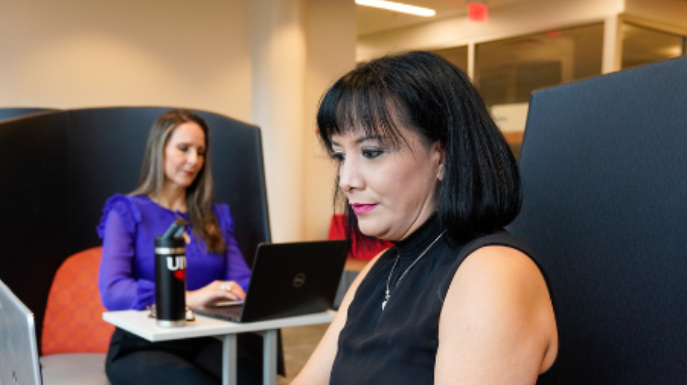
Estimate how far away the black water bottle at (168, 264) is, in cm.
199.8
